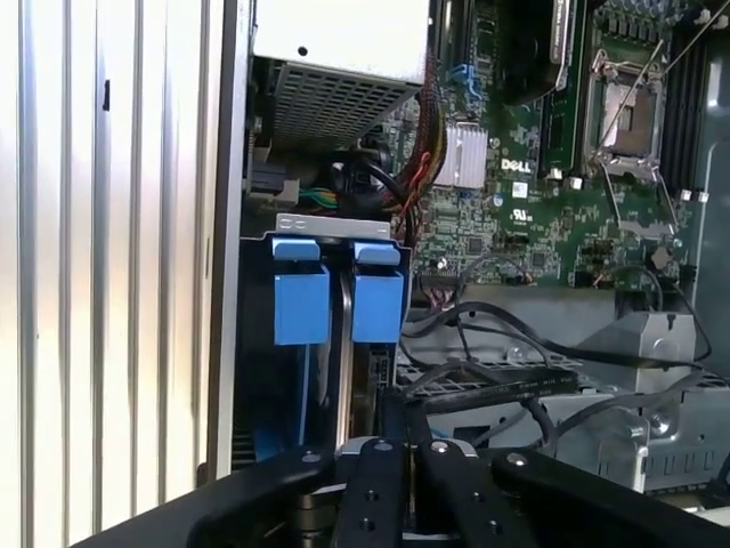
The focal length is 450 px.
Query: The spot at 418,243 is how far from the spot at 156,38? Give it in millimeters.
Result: 220 millimeters
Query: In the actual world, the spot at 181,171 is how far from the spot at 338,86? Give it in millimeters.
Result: 171 millimeters
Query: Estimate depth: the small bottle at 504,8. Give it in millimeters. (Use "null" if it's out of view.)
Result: null
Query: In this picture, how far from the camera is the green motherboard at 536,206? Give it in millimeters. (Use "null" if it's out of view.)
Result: 352 millimeters
